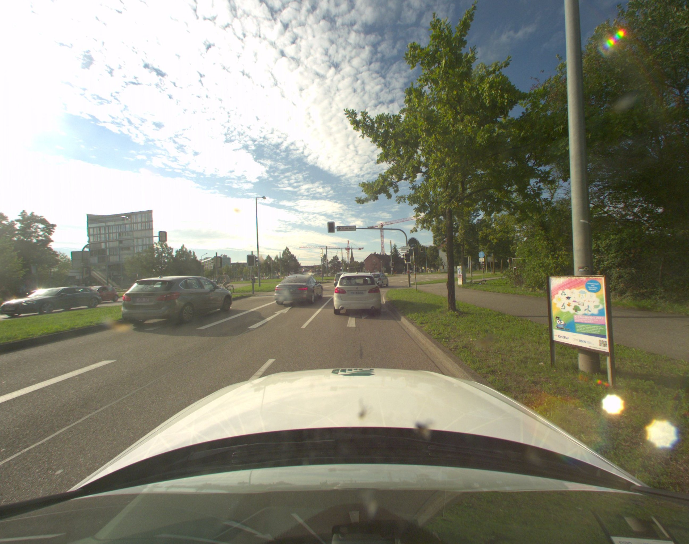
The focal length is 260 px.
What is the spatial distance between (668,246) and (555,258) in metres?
3.33

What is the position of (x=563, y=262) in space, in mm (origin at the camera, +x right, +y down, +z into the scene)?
(8176, -303, 9830)

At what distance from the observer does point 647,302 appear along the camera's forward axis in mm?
6894

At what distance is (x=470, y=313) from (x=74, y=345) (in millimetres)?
10002

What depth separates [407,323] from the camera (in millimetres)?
7393

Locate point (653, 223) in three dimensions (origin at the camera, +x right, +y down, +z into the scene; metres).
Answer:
(8.62, -1.32, 7.31)

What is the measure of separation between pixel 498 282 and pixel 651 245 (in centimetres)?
1398

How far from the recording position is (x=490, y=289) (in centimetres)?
1476

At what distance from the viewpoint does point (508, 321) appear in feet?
21.4

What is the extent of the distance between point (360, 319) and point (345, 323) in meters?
0.51

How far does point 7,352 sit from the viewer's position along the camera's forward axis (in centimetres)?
547

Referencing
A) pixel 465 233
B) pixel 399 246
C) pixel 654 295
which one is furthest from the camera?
pixel 465 233

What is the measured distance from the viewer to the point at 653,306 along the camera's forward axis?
260 inches

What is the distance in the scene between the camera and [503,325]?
20.0 ft

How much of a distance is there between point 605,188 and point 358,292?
7.83 m

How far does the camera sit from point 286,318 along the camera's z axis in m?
8.94

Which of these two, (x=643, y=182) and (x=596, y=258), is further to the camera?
(x=596, y=258)

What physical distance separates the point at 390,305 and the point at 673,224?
28.2 ft

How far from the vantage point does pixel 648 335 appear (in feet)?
15.1

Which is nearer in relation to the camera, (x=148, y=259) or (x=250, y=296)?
(x=250, y=296)

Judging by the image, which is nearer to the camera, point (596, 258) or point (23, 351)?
point (23, 351)

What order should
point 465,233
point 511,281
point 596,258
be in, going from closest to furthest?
1. point 596,258
2. point 511,281
3. point 465,233

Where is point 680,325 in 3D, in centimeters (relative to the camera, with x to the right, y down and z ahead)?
(655, 107, 510)
